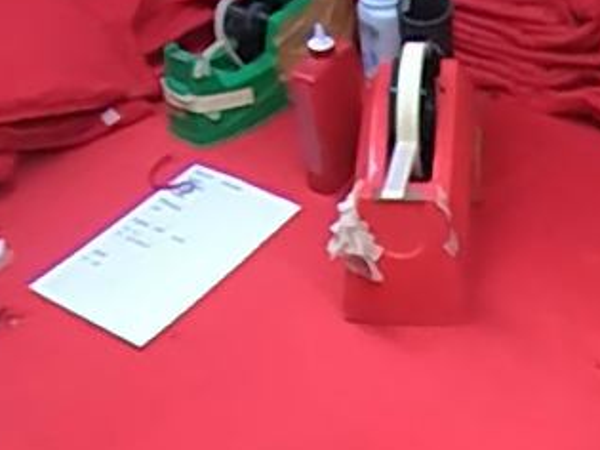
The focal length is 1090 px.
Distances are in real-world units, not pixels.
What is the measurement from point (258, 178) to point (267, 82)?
87 mm

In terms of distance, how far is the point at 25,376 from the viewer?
27.15 inches

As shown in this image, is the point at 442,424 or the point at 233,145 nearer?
the point at 442,424

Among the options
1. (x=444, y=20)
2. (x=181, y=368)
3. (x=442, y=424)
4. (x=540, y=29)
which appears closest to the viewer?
(x=442, y=424)

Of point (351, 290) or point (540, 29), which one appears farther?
point (540, 29)

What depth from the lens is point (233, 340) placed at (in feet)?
2.250

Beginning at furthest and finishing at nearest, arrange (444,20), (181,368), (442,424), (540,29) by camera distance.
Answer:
(540,29) > (444,20) > (181,368) > (442,424)

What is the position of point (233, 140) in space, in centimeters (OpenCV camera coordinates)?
(-5.2, -6.6, 85.3)

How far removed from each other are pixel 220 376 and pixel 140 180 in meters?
0.239

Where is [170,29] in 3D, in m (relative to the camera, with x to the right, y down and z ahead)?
(-0.116, -0.176, 0.982)

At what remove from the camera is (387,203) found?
633 millimetres

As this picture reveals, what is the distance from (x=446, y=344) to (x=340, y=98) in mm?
188

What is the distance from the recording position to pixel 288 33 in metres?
0.868

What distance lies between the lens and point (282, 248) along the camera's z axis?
75.4cm

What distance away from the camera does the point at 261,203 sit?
791 mm

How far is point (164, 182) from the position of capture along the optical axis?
0.818 meters

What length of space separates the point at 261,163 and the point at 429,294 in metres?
0.218

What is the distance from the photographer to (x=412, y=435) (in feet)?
1.978

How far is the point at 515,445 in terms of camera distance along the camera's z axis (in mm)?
593

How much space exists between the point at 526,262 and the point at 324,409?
0.191 m

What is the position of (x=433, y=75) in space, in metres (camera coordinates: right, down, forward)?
(0.089, -0.099, 0.716)

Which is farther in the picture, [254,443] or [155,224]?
[155,224]

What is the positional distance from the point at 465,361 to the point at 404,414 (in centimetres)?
5.6
